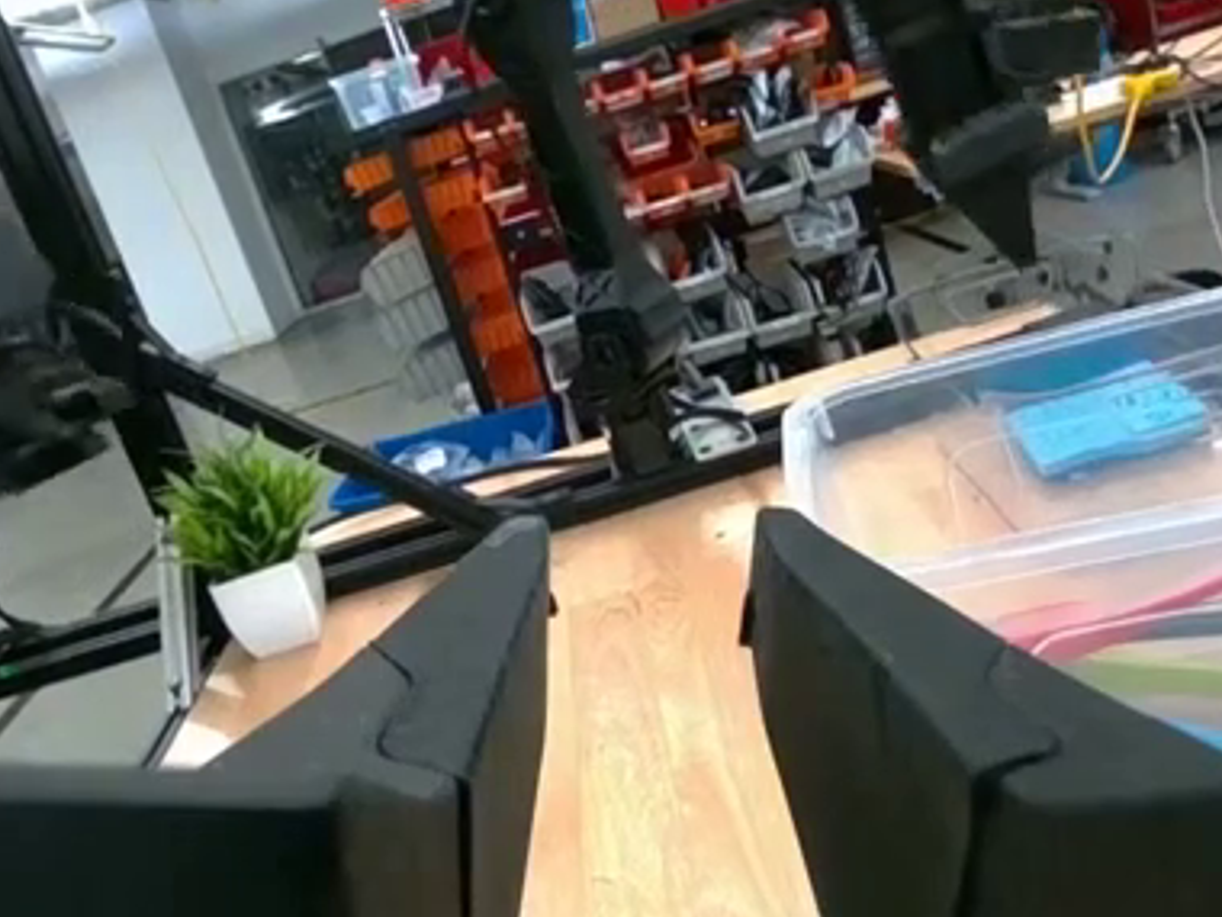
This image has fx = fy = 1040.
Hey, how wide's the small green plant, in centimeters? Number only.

11.0

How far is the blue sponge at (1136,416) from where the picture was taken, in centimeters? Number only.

45.0

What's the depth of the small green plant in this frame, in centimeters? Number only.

73.3

